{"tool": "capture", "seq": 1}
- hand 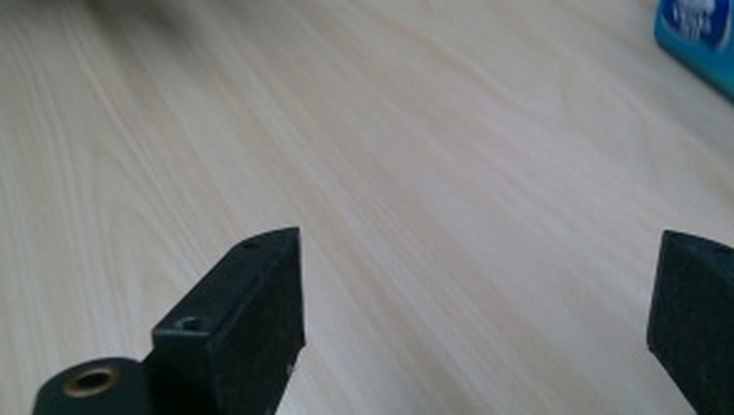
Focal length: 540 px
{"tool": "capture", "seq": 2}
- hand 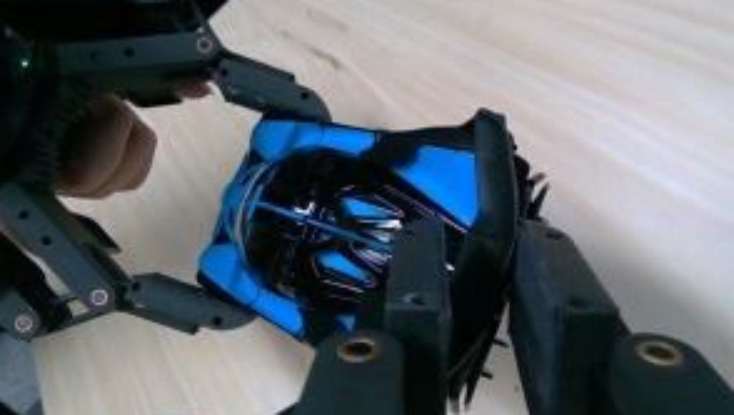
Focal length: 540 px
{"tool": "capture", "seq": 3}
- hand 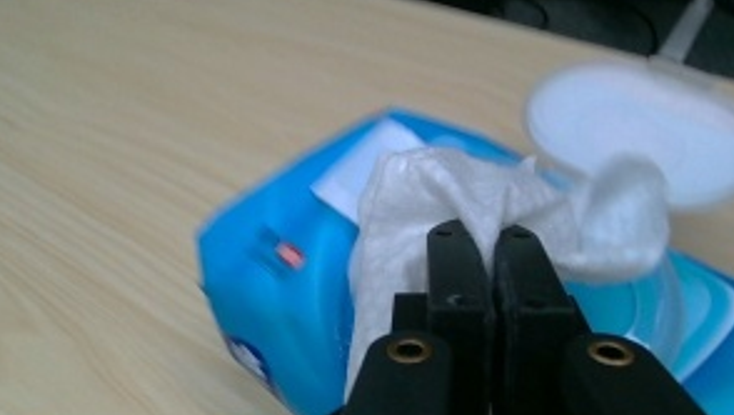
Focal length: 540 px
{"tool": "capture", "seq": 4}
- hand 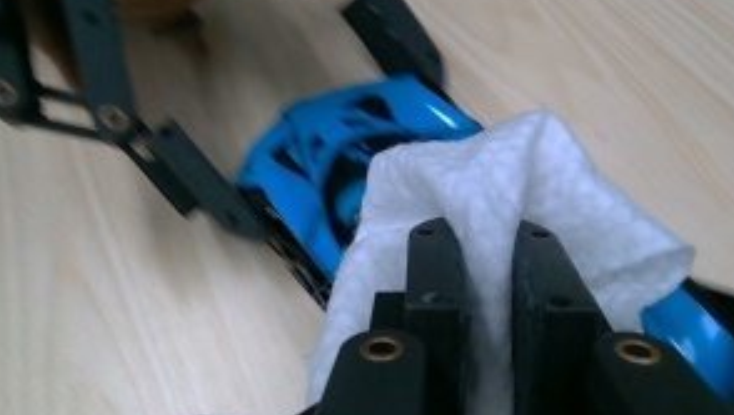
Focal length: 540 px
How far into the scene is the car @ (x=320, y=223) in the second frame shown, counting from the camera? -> 0.162 m
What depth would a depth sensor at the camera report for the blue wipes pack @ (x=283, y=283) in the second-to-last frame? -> 0.181 m
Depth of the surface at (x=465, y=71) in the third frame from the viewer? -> 0.370 m
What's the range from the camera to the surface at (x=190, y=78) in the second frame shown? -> 0.193 m
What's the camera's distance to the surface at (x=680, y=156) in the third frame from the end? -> 0.203 m
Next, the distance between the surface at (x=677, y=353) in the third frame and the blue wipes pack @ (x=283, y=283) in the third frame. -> 0.122 m
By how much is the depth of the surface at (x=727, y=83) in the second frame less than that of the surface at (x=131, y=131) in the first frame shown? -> 0.048 m
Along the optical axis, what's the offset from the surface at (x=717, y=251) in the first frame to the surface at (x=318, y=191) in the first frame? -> 0.131 m
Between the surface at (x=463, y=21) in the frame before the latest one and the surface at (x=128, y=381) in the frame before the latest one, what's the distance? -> 0.332 m
